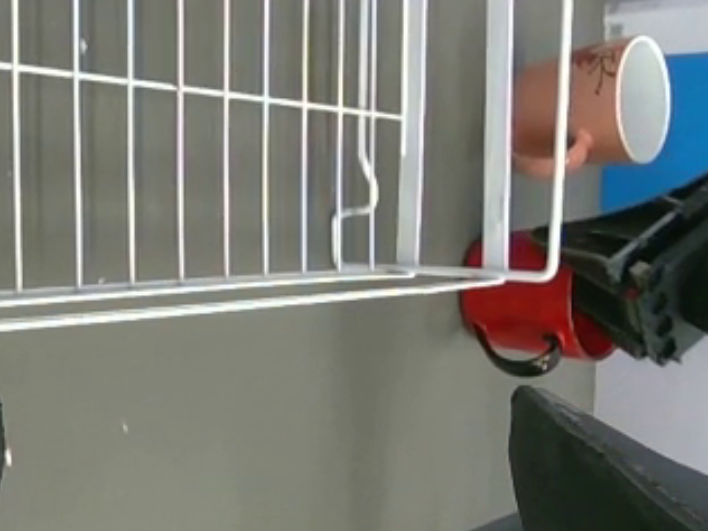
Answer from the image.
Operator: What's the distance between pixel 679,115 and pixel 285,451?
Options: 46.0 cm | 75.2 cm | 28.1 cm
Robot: 46.0 cm
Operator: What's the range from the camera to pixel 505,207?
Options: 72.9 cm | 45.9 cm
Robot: 45.9 cm
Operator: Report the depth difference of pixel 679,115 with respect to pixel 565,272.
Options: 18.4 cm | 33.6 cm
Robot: 18.4 cm
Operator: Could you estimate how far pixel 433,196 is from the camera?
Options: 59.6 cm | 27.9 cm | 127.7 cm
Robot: 59.6 cm
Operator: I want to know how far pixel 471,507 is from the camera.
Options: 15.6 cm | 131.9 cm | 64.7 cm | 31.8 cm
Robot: 64.7 cm
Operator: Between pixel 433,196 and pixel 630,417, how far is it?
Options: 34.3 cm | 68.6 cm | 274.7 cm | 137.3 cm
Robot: 34.3 cm
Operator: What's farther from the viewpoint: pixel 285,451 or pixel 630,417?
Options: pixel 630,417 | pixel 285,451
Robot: pixel 630,417
